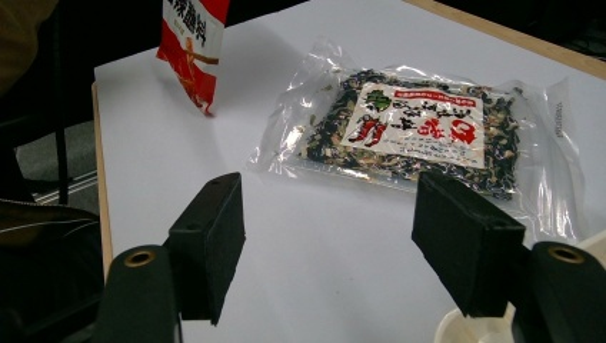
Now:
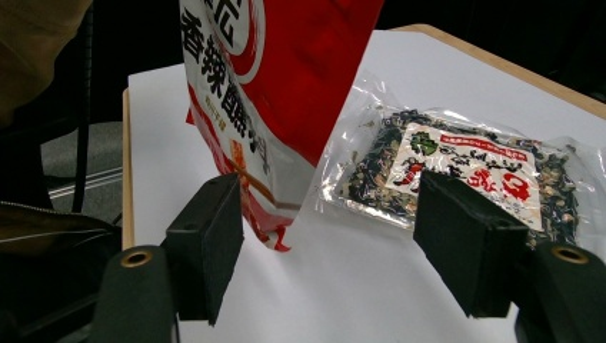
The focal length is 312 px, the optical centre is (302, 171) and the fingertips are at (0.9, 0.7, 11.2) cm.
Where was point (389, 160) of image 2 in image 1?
[345, 120]
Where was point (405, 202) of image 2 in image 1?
[359, 156]
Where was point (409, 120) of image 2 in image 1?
[365, 80]
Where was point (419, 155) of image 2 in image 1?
[373, 111]
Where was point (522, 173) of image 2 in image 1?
[470, 118]
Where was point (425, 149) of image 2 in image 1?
[379, 105]
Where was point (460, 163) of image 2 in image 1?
[412, 115]
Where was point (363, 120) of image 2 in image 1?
[321, 85]
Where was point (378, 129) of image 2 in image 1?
[336, 92]
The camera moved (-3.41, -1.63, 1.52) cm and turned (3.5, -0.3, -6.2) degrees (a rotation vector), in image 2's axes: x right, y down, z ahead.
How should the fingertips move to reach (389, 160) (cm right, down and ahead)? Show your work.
In image 1: (345, 120)
Lens distortion: small
Without the rotation = (345, 120) rotated by (-3.5, 0.3, 6.2) degrees = (351, 144)
Disparity in x = 351 - 389 = -38 px
Pixels from centre = 351 - 302 = 49 px
Depth = (focal length × move right - pixels from centre × move ahead) / disparity = (312 × (-3.41) - 49 × 1.52) / (-38) = (-1063.92 - 74.48) / (-38) = -1138.4 / (-38) = 30.0 cm
Right of the camera = (x - centre x) × depth / focal length = (389 - 302) × 30.0 / 312 = 8.4 cm
Down from the camera = (y - centre y) × depth / focal length = (160 - 171) × 30.0 / 312 = -1.1 cm
Offset = (right, down, depth) - fingertips = (8.4, -1.1, 30.0) - (0.9, 0.7, 11.2) = (7.5, -1.8, 18.8) cm
Between the fingers? no
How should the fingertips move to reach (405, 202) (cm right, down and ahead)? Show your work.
In image 1: (359, 156)
Lens distortion: small
Without the rotation = (359, 156) rotated by (-3.5, 0.3, 6.2) degrees = (361, 181)
Disparity in x = 361 - 405 = -44 px
Pixels from centre = 361 - 302 = 59 px
Depth = (focal length × move right - pixels from centre × move ahead) / disparity = (312 × (-3.41) - 59 × 1.52) / (-44) = (-1063.92 - 89.68) / (-44) = -1153.6 / (-44) = 26.2 cm
Right of the camera = (x - centre x) × depth / focal length = (405 - 302) × 26.2 / 312 = 8.6 cm
Down from the camera = (y - centre y) × depth / focal length = (202 - 171) × 26.2 / 312 = 2.6 cm
Offset = (right, down, depth) - fingertips = (8.6, 2.6, 26.2) - (0.9, 0.7, 11.2) = (7.7, 1.9, 15.0) cm
Between the fingers? no
